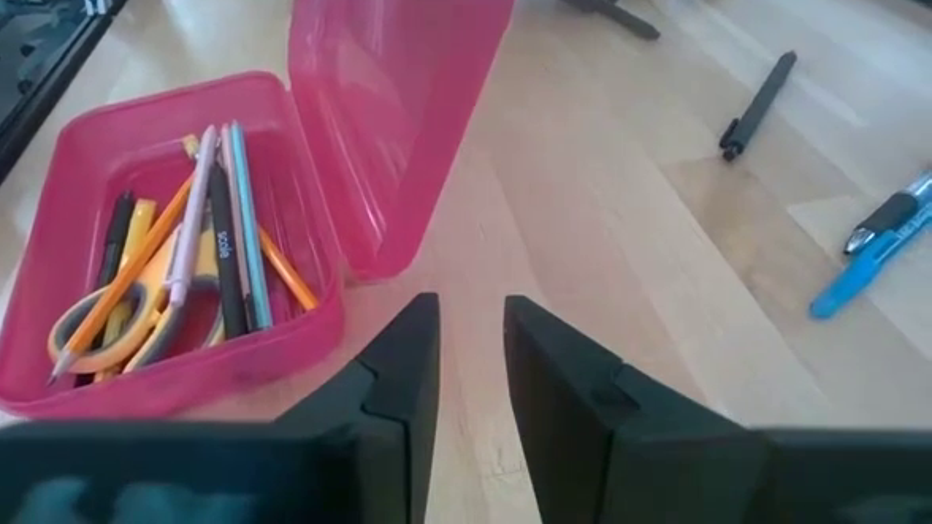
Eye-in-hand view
jaw tip to the blue-and-silver pen @ [869, 247] distance (mm)	237
required lateral move for the orange pencil @ [286, 271]	left
required lateral move for the teal pencil @ [248, 214]	left
the black pen @ [222, 255] from gripper fingertips (mm)	179
end effector to the teal pencil @ [248, 214] axial (mm)	167
fingertip-to-translucent red-pink plastic supply box @ [156, 239] distance (mm)	211
the orange pencil @ [286, 271] axial distance ahead of gripper (mm)	139
forward gap from the jaw tips along the gripper's pointing direction to the grey pen @ [202, 192] (mm)	176
